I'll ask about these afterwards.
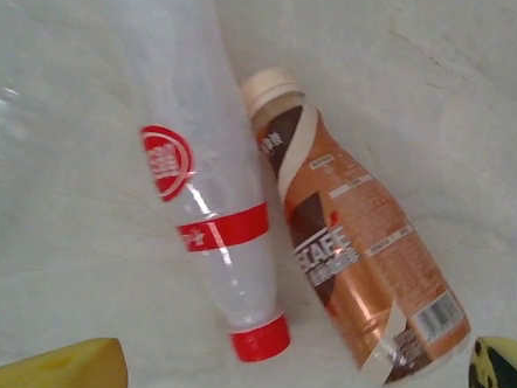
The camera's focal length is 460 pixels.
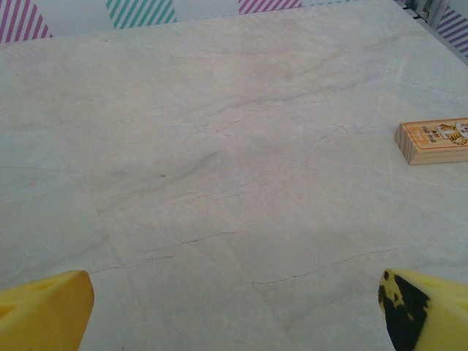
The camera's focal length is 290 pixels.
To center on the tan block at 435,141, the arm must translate right.
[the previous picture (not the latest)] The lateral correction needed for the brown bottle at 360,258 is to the right.
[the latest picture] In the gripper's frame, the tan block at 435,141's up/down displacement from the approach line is 0.9 centimetres up.
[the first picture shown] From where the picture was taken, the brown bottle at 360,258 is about 20.2 centimetres away.
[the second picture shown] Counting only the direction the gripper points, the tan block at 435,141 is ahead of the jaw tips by 11.5 centimetres.
